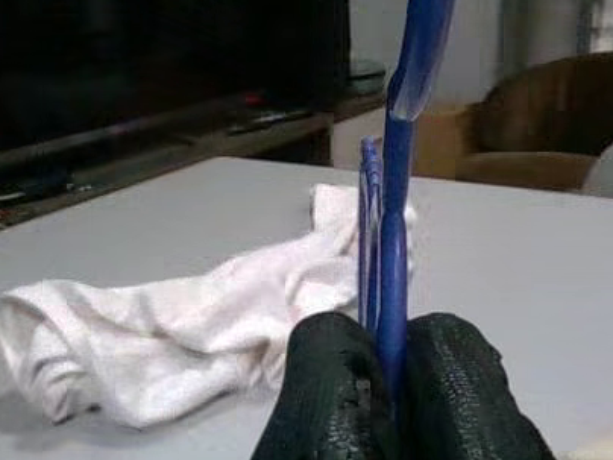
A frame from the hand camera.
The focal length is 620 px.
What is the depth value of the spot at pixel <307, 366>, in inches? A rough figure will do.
It's roughly 3 in from the lens.
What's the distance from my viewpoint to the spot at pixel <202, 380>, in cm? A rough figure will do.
The spot at pixel <202, 380> sits about 37 cm away.
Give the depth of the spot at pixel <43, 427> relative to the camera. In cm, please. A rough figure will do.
It's roughly 36 cm from the lens.
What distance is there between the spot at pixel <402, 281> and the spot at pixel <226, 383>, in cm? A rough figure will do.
Around 29 cm, point to point.
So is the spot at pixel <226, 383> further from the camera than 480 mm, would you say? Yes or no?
no
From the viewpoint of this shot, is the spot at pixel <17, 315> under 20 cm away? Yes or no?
no
